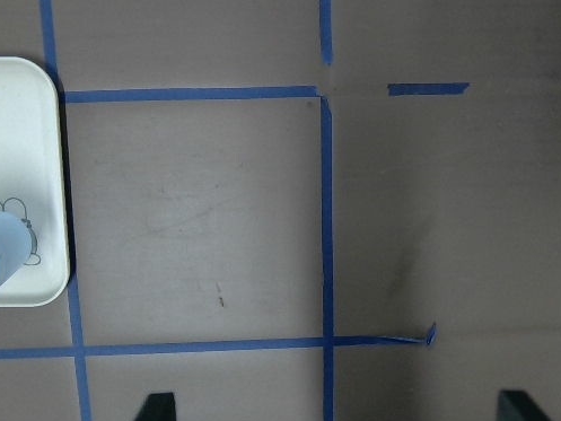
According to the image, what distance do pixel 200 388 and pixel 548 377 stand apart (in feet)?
1.147

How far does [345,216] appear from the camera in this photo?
488 millimetres

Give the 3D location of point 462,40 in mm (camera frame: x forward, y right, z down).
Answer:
(459, 162, -152)

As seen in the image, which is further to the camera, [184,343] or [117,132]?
[184,343]

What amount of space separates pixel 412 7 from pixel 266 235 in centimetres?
24.3

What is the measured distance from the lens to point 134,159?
477mm

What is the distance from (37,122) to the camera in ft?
1.533

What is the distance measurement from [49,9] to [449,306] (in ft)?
1.487

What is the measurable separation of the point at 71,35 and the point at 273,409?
15.59 inches

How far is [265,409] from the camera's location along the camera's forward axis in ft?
1.715

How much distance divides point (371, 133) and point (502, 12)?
157mm

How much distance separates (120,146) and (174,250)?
0.349 ft

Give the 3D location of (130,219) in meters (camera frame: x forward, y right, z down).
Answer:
(0.487, -0.138, 0.008)

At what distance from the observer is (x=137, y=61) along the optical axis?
0.461 m

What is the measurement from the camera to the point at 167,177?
1.575 feet

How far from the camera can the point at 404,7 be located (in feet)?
1.490

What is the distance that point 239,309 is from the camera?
1.652ft

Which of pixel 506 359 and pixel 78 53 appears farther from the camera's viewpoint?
pixel 506 359

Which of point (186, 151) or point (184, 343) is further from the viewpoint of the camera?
point (184, 343)

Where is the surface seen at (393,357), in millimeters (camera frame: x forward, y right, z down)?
(514, 112, 145)

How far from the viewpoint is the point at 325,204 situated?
486mm
